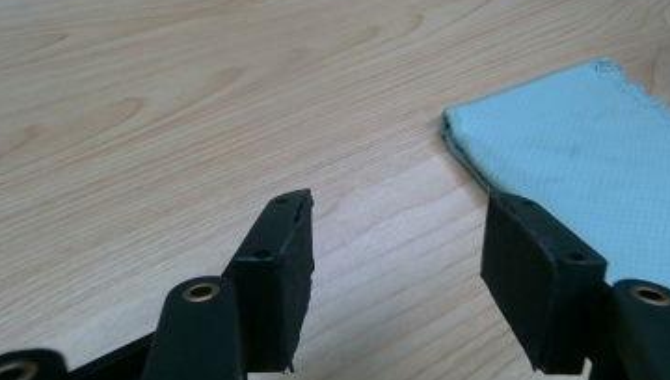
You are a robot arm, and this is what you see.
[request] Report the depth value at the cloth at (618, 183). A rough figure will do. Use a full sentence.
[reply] In this image, the depth of the cloth at (618, 183) is roughly 18 centimetres.
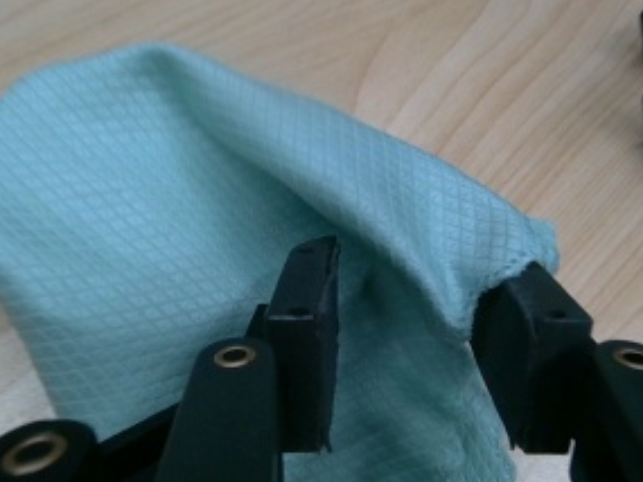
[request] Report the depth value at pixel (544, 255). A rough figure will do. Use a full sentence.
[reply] In this image, the depth of pixel (544, 255) is roughly 9 centimetres.
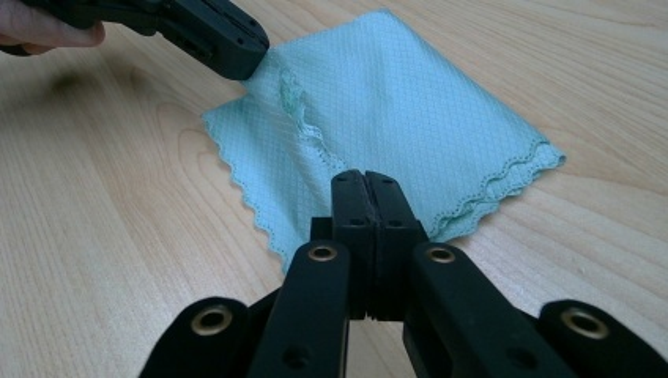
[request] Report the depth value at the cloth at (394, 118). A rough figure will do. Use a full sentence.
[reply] In this image, the depth of the cloth at (394, 118) is roughly 16 centimetres.
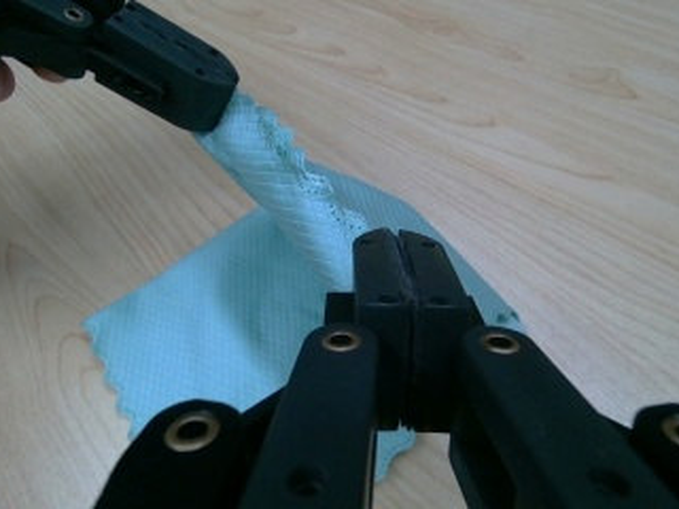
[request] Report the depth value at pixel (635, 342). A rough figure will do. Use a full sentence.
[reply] In this image, the depth of pixel (635, 342) is roughly 17 centimetres.
